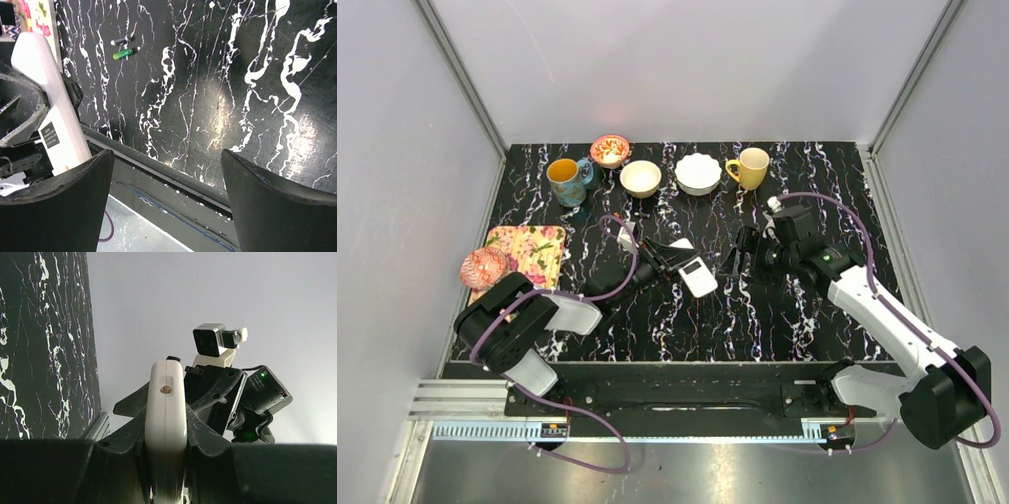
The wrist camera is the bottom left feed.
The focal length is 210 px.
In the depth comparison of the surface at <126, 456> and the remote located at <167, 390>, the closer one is the surface at <126, 456>.
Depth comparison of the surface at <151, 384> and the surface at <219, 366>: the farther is the surface at <219, 366>.
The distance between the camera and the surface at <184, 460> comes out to 8 centimeters.
